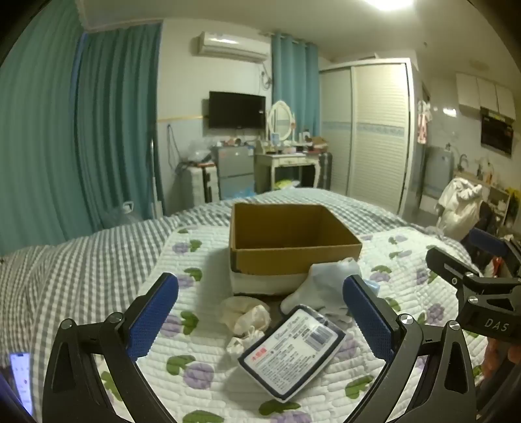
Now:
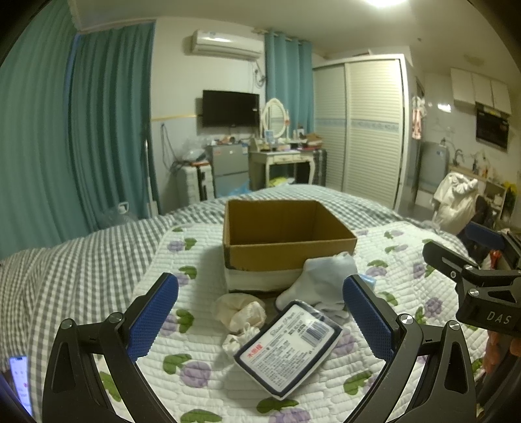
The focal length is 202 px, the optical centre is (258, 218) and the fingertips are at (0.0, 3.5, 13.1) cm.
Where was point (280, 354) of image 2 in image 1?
[284, 358]
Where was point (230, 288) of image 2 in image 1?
[235, 291]
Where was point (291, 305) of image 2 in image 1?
[296, 309]
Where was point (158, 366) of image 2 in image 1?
[162, 367]
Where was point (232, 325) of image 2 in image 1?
[236, 328]
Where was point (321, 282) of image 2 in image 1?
[325, 288]
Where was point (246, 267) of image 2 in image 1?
[251, 271]
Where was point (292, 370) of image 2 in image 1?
[295, 374]
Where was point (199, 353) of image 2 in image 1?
[203, 355]
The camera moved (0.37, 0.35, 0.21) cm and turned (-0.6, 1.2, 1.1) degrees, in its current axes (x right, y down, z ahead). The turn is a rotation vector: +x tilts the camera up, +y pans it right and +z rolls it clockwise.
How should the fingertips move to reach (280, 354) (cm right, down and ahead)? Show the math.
Same point in image 1: (284, 358)
Lens distortion: too large to triangulate
Estimated depth ≈ 18.8 cm
Right of the camera ≈ 2.5 cm
Down from the camera ≈ 15.2 cm
Offset = (right, down, depth) − fingertips = (2.5, 15.2, 18.8) − (0.0, 3.5, 13.1) = (2.5, 11.7, 5.7) cm
If I closed now, would that point be between the fingertips? no
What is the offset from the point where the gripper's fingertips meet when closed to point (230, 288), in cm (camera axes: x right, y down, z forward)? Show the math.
Same point in image 1: (235, 291)
Lens distortion: small
Without the rotation = (235, 291) rotated by (0.6, -1.2, -1.1) degrees = (232, 289)
Parallax in x = 232 − 230 = 2 px, too small to triangulate
Estimated depth ≈ 30.1 cm
Right of the camera ≈ -4.4 cm
Down from the camera ≈ 10.9 cm
Offset = (right, down, depth) − fingertips = (-4.4, 10.9, 30.1) − (0.0, 3.5, 13.1) = (-4.4, 7.4, 17.0) cm
If I closed now, would that point be between the fingertips? no
